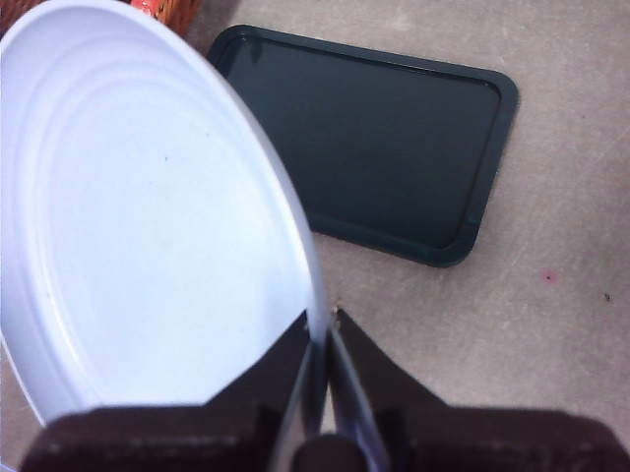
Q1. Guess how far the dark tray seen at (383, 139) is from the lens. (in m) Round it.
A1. 0.36 metres.

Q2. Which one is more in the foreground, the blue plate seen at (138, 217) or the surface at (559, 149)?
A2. The blue plate seen at (138, 217).

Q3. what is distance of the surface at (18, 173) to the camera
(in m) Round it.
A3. 0.20 metres.

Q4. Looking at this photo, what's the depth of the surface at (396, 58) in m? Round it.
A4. 0.37 metres.

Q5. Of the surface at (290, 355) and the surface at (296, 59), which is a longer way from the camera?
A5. The surface at (296, 59).

